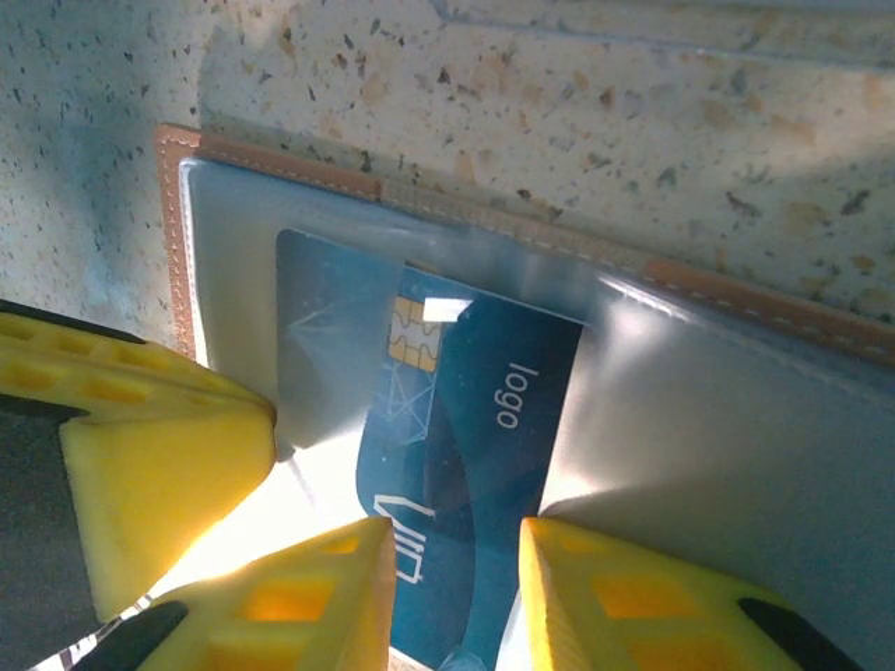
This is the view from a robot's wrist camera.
<question>Across and up/down, how far is the blue credit card @ [490, 406] from where the TCP is pointing? [m]</question>
<answer>right: 0.005 metres and up: 0.024 metres</answer>
<question>Approach-axis distance from fingertips to the blue credit card @ [490, 406], please. [m]</question>
<answer>around 0.006 metres</answer>
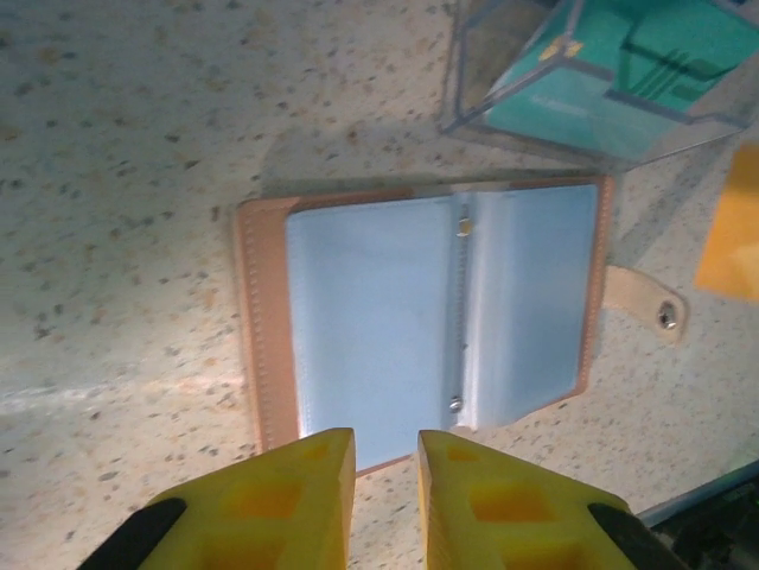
<question>Approach-axis distance from fingertips to the card holder @ [391, 321], please. [m]</question>
<answer>around 0.063 metres</answer>
